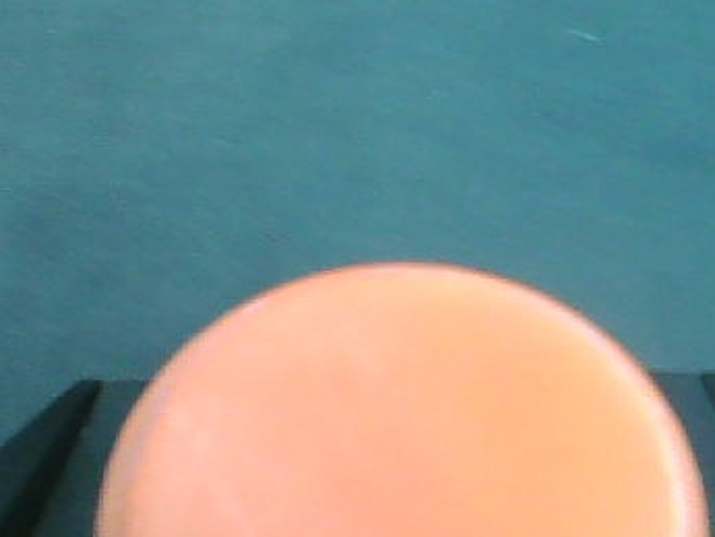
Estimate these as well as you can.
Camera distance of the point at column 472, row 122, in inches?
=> 17.3 inches
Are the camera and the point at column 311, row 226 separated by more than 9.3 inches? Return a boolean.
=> true
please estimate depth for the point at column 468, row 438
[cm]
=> 9.1 centimetres
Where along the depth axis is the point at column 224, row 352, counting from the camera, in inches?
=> 3.9 inches
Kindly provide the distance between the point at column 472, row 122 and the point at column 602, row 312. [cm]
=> 10.6 centimetres
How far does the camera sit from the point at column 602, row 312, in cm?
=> 38.3 centimetres
